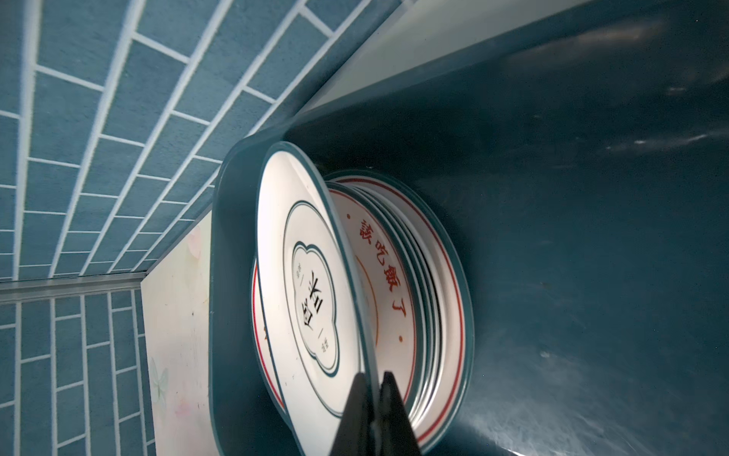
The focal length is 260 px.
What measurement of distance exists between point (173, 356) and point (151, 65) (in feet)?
1.546

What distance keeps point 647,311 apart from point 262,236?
231mm

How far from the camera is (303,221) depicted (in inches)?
6.13

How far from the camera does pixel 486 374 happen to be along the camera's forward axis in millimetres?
154

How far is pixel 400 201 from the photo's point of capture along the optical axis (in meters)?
0.167

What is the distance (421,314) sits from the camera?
142 millimetres

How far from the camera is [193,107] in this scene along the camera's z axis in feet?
0.877

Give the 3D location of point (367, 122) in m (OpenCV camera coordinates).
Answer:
(0.002, -0.057, 0.152)

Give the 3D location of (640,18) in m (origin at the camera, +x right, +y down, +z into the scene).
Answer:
(0.083, -0.059, 0.078)

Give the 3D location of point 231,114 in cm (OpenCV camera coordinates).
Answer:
(-14.4, -11.5, 28.9)

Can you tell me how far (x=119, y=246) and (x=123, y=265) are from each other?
0.124m

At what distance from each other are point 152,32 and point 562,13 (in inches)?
10.17

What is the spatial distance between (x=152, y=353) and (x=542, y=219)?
0.743m

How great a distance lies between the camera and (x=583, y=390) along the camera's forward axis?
4.99 inches

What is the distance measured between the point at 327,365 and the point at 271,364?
0.287 ft

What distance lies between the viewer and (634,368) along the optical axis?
116 mm

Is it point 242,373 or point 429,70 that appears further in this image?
point 242,373

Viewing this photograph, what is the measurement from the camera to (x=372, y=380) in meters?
0.081

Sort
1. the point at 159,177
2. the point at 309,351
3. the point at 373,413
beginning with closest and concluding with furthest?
the point at 373,413
the point at 309,351
the point at 159,177

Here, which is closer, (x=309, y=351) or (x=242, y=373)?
(x=309, y=351)

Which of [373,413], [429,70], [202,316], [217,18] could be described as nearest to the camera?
[373,413]

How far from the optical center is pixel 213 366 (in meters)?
0.225

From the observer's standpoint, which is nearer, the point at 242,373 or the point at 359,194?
the point at 359,194
